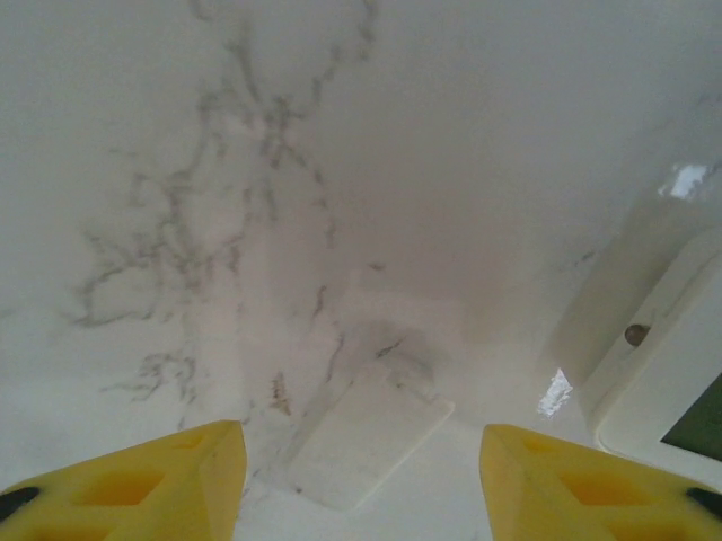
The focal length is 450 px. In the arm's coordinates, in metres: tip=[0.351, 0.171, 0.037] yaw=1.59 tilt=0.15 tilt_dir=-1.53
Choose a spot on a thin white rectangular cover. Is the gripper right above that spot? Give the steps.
Thin white rectangular cover: at (367, 438)
Spot straight below the gripper: (376, 382)
Offset right in the image ≈ -0.002 m
Offset up in the image ≈ -0.021 m
Image right, in the arm's axes = (cos(yaw), sin(yaw)) = (cos(1.59), sin(1.59)) = (-0.019, 1.000)
Image up, in the arm's axes = (-sin(yaw), cos(yaw)) = (-1.000, -0.019)
Move = offset right * image right + offset up * image up = -0.002 * (-0.019, 1.000) + (-0.021) * (-1.000, -0.019) = (0.021, -0.002) m
Target = tip + move = (0.351, 0.171) + (0.021, -0.002) = (0.372, 0.169) m
Length of the move = sqrt(0.021^2 + (-0.002)^2) = 0.021 m
Lined up (within 0.02 m)? 0.021 >= 0.02, so no
